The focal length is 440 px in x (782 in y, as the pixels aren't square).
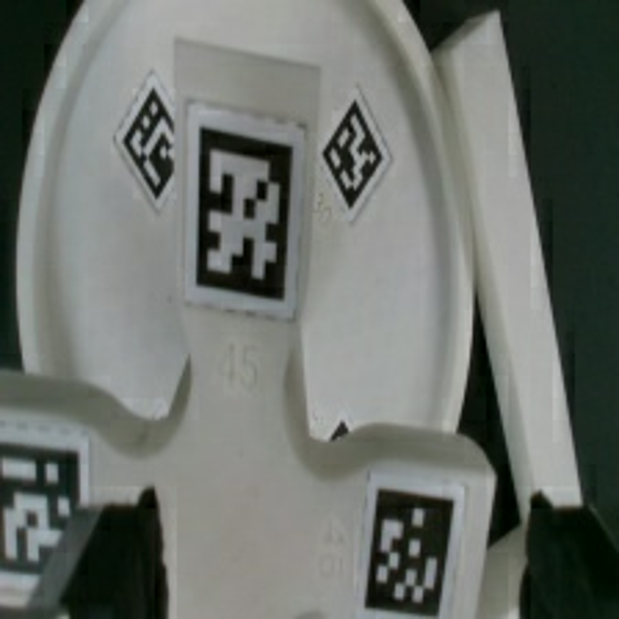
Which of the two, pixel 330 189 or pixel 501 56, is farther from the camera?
pixel 330 189

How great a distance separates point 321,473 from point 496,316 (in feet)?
0.397

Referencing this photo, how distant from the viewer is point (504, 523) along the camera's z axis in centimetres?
24.0

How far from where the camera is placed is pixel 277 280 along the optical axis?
0.318ft

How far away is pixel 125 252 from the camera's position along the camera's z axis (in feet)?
0.665

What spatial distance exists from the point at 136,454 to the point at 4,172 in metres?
0.145

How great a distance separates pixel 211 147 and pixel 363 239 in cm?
12.4

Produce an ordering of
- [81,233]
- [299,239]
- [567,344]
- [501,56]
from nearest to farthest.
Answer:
[299,239], [501,56], [81,233], [567,344]

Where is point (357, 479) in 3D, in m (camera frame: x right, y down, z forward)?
(0.011, 0.024, 0.104)

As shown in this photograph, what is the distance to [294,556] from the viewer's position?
0.350 feet

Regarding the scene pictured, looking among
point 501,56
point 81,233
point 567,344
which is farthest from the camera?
point 567,344

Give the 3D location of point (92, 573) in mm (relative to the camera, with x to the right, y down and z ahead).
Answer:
(-33, 23, 66)

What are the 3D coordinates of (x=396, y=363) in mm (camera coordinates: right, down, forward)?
(41, 17, 217)

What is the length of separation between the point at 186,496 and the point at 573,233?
200 mm

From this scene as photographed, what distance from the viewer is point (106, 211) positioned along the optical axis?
0.199 meters

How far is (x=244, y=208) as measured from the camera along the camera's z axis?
0.094m

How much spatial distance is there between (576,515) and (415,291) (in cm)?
13.9

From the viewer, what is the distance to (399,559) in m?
0.109

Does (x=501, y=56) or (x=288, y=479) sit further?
(x=501, y=56)

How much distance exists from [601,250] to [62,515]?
23.7cm

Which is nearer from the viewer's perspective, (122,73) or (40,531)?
(40,531)

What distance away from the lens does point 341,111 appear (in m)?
0.197

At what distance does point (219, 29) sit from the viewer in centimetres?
18.8
